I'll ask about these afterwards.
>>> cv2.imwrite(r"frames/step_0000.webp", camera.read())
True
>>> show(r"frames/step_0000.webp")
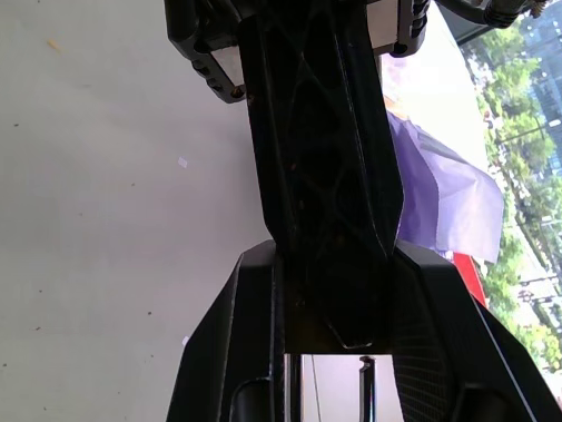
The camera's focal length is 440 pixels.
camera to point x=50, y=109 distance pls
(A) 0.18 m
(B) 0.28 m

A

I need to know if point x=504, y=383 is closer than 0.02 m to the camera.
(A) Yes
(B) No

B

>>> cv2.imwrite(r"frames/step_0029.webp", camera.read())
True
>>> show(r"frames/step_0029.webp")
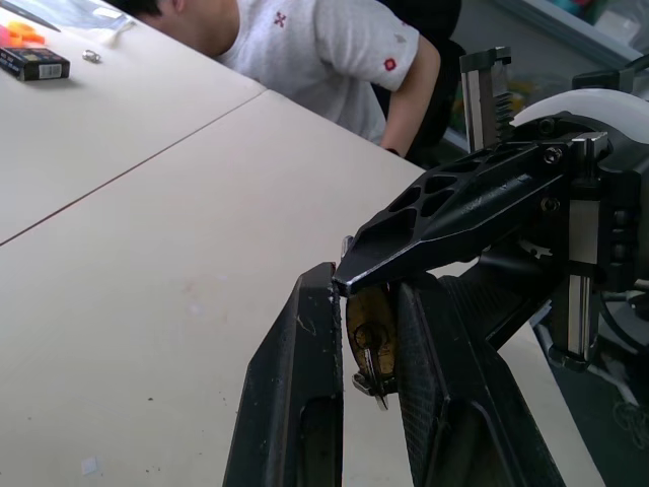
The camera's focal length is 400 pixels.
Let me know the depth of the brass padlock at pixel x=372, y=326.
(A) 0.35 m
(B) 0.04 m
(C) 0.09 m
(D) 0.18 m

C

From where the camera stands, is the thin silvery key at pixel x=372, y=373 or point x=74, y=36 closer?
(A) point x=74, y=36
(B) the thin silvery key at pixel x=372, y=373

B

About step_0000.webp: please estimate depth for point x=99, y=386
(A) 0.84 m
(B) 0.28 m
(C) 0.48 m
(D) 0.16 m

D

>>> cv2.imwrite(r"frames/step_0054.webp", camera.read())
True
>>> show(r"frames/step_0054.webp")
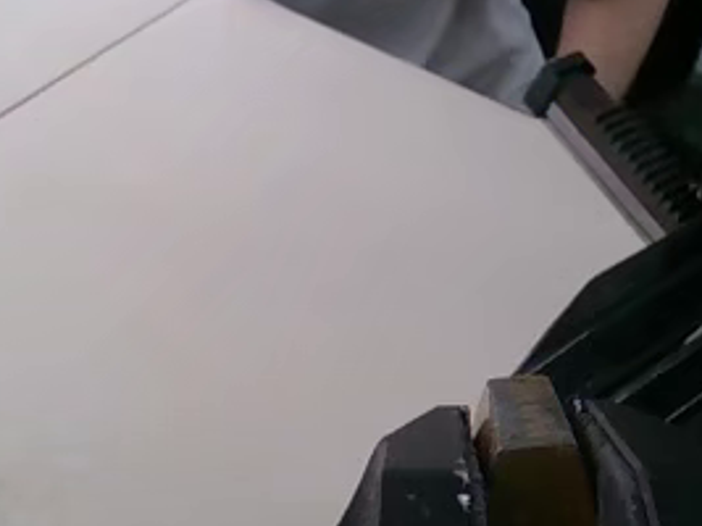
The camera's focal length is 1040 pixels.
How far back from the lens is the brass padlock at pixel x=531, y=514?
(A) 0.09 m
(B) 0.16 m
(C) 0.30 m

A

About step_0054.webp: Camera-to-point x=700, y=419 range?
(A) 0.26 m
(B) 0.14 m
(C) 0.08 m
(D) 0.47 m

B

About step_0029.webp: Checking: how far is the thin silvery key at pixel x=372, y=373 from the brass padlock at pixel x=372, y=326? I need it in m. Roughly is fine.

0.01 m.

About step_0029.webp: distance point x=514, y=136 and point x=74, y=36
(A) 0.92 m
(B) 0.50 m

B

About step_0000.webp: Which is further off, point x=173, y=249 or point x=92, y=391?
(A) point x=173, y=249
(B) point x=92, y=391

A

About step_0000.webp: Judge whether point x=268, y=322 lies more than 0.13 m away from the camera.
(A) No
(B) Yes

A

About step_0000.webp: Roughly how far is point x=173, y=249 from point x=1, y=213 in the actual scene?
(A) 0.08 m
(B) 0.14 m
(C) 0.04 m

A

